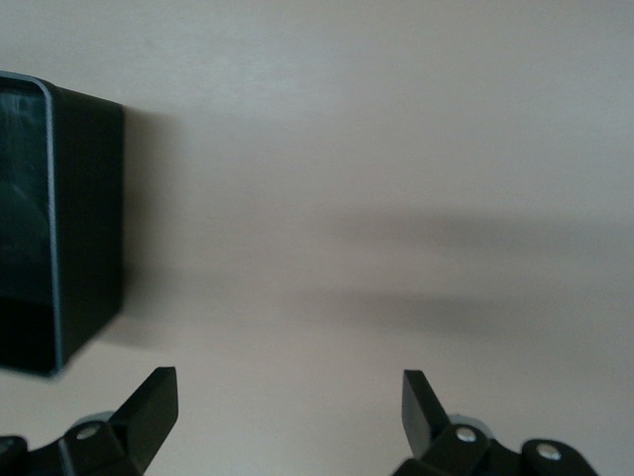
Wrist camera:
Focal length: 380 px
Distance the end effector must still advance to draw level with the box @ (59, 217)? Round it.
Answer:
Close to 0.13 m.
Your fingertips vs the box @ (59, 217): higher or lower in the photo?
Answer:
In the photo, the fingertips appear lower than the box @ (59, 217).
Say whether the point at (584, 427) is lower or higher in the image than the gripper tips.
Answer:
The point at (584, 427) is lower in the image.
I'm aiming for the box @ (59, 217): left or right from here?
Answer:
The box @ (59, 217)? left.
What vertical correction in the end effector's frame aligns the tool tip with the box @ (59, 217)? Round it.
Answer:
It's 0.06 m up in the gripper's frame.
